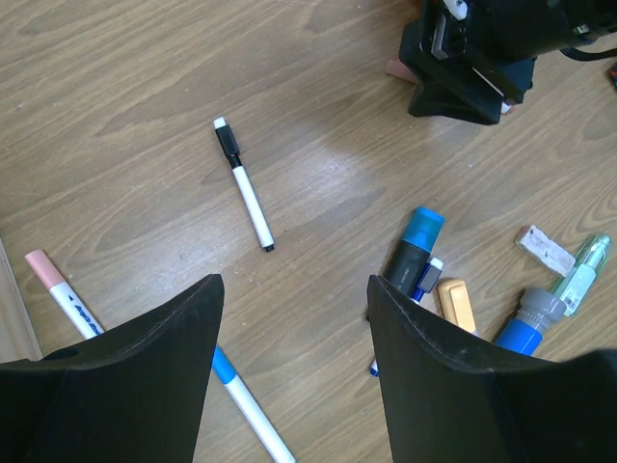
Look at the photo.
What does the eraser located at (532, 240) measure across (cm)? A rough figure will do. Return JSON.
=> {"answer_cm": 2}
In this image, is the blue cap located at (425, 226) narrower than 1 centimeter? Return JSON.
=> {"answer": false}
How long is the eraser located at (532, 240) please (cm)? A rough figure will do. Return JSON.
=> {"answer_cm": 6}
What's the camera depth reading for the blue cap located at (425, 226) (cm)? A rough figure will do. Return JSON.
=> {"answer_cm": 31}
